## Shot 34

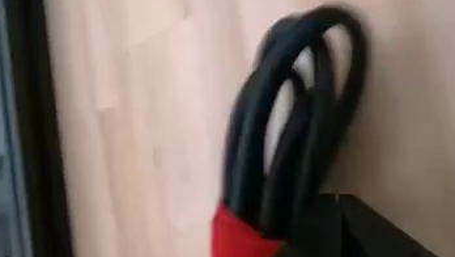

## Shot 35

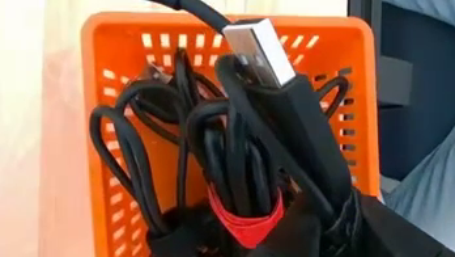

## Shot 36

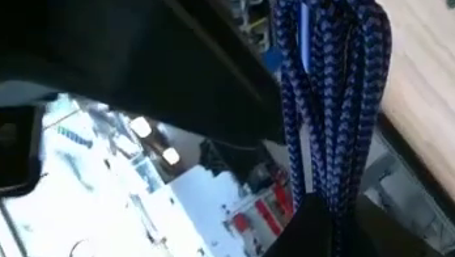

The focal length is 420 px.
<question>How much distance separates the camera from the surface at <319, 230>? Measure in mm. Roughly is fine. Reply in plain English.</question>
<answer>Around 80 mm.</answer>
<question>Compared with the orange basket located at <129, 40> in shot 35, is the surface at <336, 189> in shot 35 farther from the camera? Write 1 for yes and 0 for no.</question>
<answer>0</answer>
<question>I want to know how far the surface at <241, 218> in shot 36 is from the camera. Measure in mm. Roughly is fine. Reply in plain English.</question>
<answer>That's 3766 mm.</answer>
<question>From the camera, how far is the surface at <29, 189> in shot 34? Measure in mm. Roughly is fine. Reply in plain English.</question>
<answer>About 234 mm from the camera.</answer>
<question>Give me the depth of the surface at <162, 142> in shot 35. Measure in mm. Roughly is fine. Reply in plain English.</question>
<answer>Approximately 226 mm.</answer>
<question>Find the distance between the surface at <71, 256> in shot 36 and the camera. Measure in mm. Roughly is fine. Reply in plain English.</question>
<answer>Depth: 3530 mm.</answer>
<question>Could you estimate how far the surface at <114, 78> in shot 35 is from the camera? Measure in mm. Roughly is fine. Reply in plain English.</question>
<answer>About 188 mm from the camera.</answer>
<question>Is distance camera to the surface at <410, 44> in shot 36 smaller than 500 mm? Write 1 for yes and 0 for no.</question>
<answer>1</answer>
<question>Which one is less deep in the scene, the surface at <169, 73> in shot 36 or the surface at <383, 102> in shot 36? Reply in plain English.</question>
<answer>The surface at <169, 73> in shot 36 is closer to the camera.</answer>
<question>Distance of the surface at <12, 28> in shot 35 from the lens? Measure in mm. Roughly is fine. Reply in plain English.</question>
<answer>It's roughly 223 mm from the lens.</answer>
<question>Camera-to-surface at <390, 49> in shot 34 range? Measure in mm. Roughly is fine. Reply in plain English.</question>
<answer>Around 104 mm.</answer>
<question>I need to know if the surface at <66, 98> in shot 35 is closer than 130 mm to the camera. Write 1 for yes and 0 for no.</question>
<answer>0</answer>
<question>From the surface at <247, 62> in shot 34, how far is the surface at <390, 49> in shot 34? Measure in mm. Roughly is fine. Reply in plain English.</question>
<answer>That's roughly 50 mm.</answer>
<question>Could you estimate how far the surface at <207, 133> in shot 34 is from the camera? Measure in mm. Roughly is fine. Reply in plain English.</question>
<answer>Somewhere near 154 mm.</answer>
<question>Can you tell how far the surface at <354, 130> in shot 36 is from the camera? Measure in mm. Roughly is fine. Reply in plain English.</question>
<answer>89 mm.</answer>
